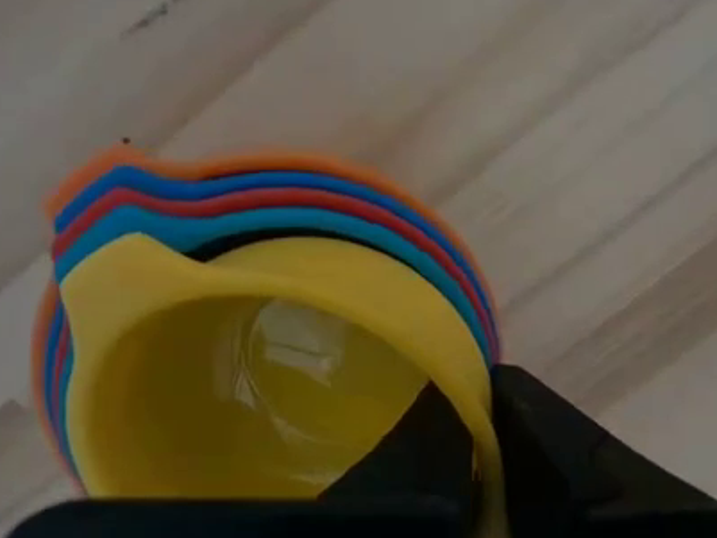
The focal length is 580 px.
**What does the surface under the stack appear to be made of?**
Light-colored wood

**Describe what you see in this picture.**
A stack of colorful nested cups or bowls with a yellow one on top sits on a wooden surface, with dark gripper parts at the bottom edge.

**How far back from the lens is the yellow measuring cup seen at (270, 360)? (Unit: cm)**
about 13.0 cm

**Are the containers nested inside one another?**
Yes, they are nested.

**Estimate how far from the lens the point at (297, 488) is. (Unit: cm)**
about 12.1 cm

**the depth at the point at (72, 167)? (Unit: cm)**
about 14.9 cm

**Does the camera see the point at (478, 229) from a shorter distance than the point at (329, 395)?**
nope

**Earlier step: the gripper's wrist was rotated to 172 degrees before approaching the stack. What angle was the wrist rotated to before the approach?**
The wrist was rotated to 172 degrees.

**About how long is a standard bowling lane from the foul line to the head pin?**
About 18 meters (60 feet)

